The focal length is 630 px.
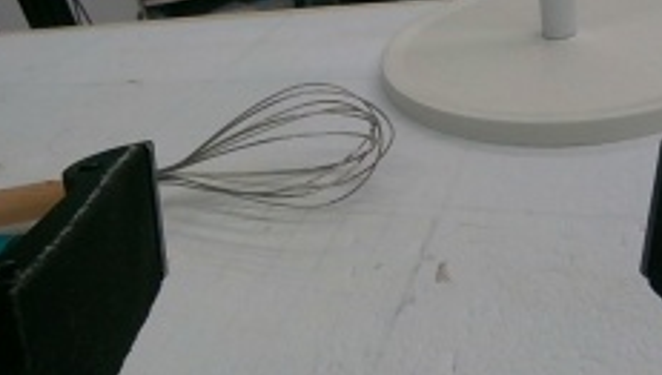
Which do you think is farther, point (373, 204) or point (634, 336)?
point (373, 204)

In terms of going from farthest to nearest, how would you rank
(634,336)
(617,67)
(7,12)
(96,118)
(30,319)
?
1. (7,12)
2. (96,118)
3. (617,67)
4. (634,336)
5. (30,319)

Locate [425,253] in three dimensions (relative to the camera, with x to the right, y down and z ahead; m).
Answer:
(0.036, 0.025, 0.237)

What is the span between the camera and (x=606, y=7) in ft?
1.190

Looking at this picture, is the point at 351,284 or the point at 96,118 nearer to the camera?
the point at 351,284

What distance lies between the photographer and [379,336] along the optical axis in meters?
0.209

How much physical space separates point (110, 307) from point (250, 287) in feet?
0.531

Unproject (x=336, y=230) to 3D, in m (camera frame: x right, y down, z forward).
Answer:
(0.002, 0.018, 0.262)

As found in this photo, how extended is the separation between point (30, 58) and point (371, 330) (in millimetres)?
522

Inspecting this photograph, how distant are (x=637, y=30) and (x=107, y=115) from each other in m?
0.335

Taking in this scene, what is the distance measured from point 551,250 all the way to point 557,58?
0.457 feet

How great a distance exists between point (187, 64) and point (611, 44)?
0.304 meters

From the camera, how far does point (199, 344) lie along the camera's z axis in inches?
8.85

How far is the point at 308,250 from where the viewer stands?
0.254m

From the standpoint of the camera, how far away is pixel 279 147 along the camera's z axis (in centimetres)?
33.4

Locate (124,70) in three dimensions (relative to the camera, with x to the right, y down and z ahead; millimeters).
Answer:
(-167, -95, 501)

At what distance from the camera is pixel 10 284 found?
2.45 inches

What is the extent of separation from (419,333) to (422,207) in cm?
6.8

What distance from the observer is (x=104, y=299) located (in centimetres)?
8.2

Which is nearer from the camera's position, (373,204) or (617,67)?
(373,204)

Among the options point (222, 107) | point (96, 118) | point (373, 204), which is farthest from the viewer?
point (96, 118)

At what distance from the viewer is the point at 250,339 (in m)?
0.221

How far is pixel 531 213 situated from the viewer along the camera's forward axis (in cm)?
24.2
